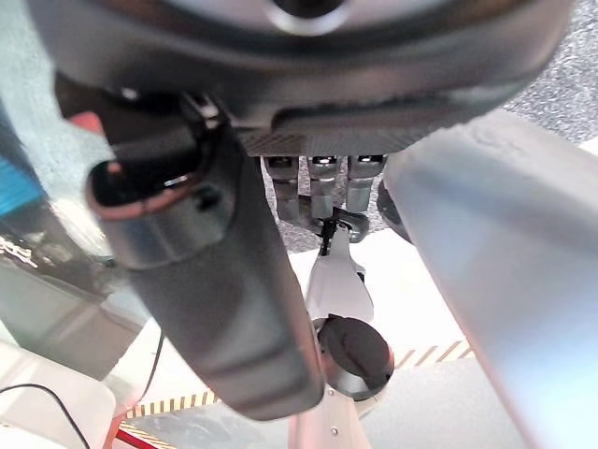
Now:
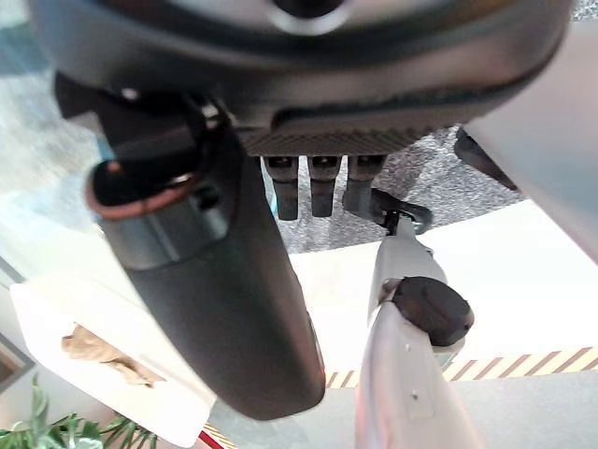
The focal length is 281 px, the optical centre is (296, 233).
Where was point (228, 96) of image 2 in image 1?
on the gripper
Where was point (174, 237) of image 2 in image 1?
on the gripper
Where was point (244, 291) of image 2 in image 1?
on the gripper
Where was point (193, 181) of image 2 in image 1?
on the gripper
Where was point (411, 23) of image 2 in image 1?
on the gripper
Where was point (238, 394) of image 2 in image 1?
on the gripper
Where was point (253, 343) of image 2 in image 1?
on the gripper
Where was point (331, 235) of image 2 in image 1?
hidden
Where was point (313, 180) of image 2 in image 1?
on the gripper
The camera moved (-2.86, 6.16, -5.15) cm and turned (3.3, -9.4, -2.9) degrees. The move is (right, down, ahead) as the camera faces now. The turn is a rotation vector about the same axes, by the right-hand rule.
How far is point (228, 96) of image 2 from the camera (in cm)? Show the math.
Match in image 1: it moves with the camera, so can't triangulate
Estimated depth ≈ 5.3 cm
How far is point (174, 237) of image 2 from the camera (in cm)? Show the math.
Match in image 1: it moves with the camera, so can't triangulate
Estimated depth ≈ 5.8 cm
